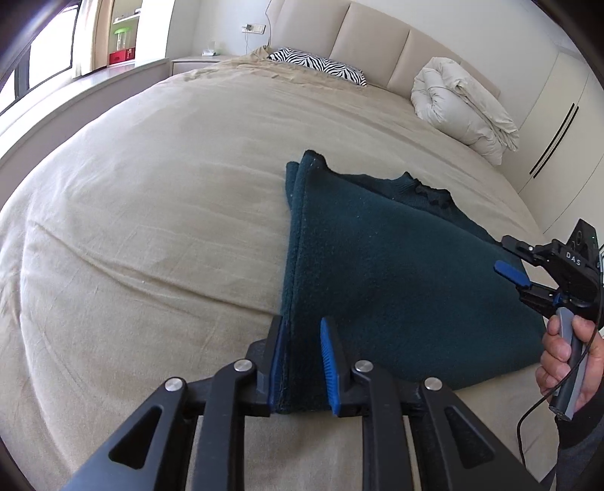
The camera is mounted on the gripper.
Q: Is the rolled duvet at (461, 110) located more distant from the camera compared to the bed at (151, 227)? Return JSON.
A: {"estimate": true}
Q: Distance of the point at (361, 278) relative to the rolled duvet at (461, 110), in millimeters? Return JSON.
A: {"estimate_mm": 1288}
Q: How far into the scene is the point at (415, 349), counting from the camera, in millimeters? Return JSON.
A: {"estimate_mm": 165}
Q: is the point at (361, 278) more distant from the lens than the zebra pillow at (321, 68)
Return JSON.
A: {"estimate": false}
